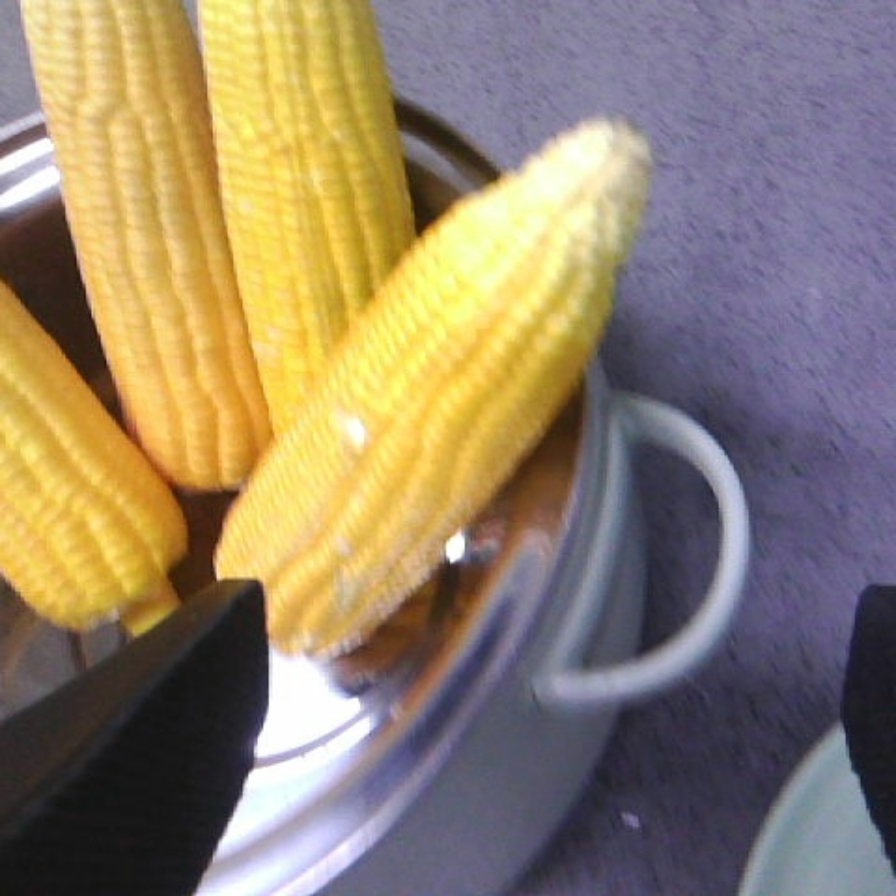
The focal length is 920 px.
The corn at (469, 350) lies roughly 83 mm from the fingertips.
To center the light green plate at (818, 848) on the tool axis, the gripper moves 74 mm to the right and 142 mm down.
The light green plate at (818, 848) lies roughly 192 mm from the fingertips.
